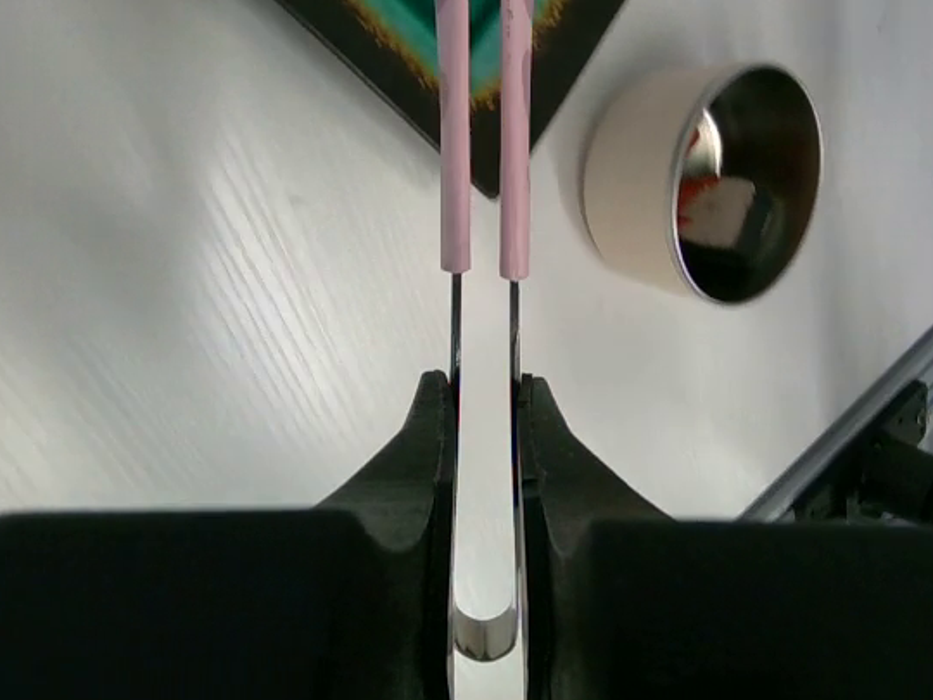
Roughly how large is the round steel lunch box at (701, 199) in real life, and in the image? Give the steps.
True size ≈ 11.3 cm
Opposite edges: (701, 66), (701, 296)
Size in pixels = 296 − 66 = 230 px
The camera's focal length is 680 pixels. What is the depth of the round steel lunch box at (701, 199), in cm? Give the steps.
Distance from the camera = focal length × true size / size in pixels = 680 × 11.3 / 230 = 33.4 cm
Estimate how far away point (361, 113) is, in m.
0.27
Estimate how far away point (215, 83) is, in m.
0.23
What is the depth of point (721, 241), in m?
0.35
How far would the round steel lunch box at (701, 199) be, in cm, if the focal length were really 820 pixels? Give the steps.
Distance from the camera = focal length × true size / size in pixels = 820 × 11.3 / 230 = 40.3 cm
